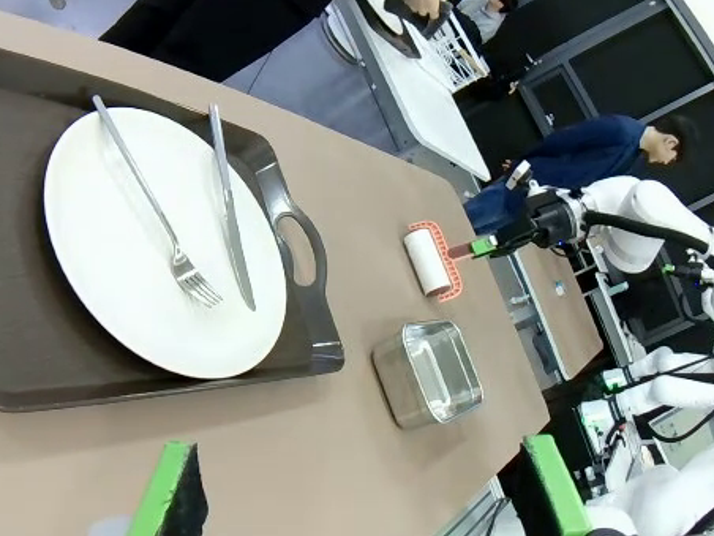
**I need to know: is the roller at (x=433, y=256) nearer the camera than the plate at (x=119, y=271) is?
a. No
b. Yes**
a

